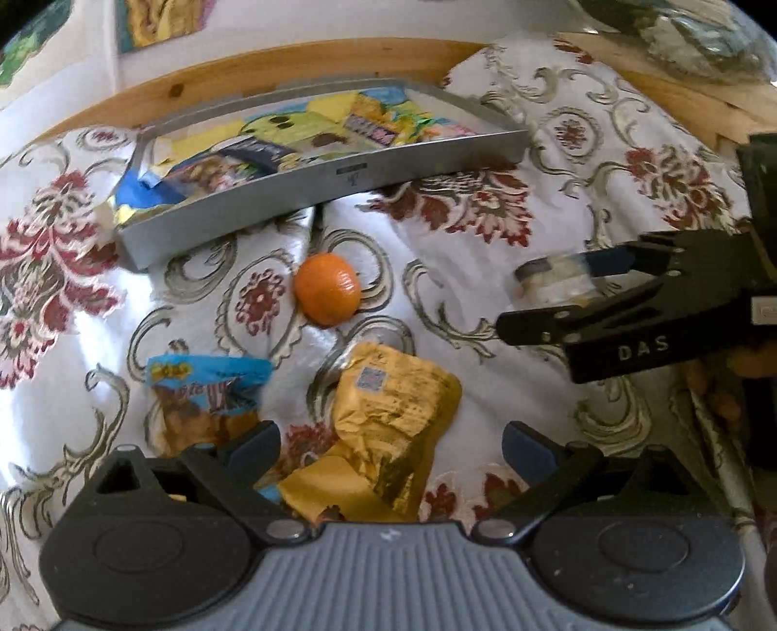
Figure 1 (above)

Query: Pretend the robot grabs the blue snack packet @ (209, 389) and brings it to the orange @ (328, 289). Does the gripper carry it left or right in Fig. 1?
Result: Right.
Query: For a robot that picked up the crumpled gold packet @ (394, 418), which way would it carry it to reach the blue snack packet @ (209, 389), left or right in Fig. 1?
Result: Left.
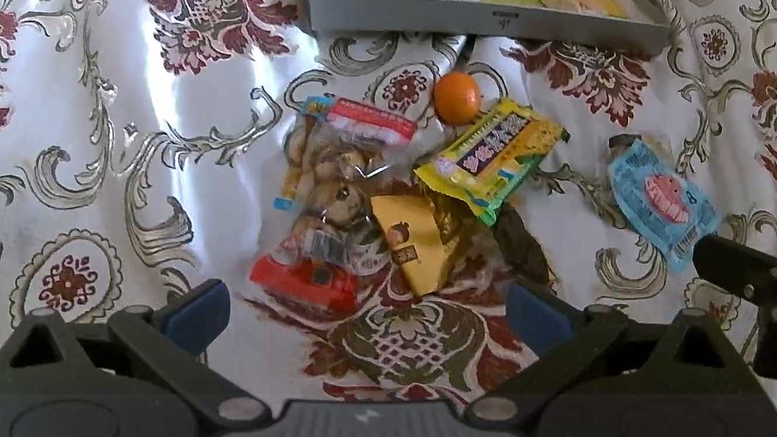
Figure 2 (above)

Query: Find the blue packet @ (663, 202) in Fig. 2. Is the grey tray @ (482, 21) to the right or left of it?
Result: Left.
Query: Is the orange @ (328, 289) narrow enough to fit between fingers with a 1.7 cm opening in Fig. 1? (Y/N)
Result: N.
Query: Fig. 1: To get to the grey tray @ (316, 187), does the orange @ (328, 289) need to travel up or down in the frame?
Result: Up.
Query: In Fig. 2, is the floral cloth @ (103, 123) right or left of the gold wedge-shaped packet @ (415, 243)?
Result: Left.
